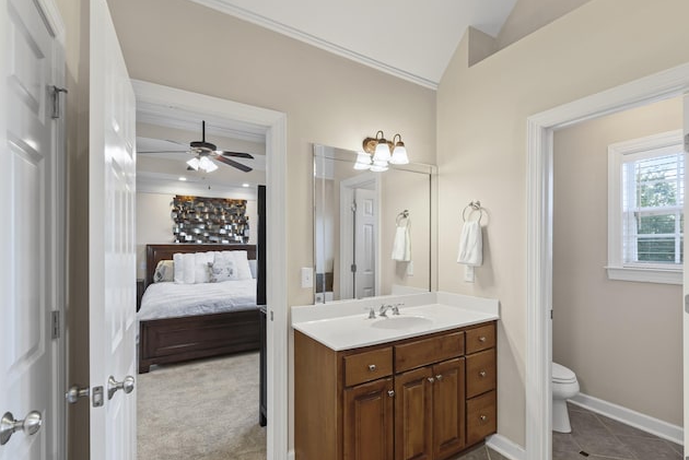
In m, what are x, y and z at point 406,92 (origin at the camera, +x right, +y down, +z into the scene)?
(0.48, -1.07, 2.74)

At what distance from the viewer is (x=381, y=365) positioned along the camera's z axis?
1848 mm

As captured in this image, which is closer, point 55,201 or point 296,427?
point 55,201

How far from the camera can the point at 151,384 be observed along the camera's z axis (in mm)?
3442

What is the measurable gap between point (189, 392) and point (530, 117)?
140 inches

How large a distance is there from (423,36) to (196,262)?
480 cm

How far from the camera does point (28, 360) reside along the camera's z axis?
1.03 meters

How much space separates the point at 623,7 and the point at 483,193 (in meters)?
1.21

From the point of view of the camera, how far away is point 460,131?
2.71m

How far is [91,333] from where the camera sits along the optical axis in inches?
38.8

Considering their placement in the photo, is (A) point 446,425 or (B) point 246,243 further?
(B) point 246,243

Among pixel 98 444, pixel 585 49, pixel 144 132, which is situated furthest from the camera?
pixel 144 132

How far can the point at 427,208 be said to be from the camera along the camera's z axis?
2866 mm

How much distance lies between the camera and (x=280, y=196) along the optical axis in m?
2.13

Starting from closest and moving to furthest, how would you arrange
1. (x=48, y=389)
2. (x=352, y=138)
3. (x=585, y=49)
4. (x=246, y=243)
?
(x=48, y=389), (x=585, y=49), (x=352, y=138), (x=246, y=243)

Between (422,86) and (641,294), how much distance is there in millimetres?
2305

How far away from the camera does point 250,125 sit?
211 cm

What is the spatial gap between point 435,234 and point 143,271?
17.1 ft

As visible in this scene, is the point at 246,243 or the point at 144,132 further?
the point at 246,243

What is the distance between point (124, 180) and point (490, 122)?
2256 mm

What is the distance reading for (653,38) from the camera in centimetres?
169

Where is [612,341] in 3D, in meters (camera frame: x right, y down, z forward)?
(2.14, 0.89, 2.80)

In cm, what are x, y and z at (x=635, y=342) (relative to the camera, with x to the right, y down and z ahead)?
(221, 85, 267)
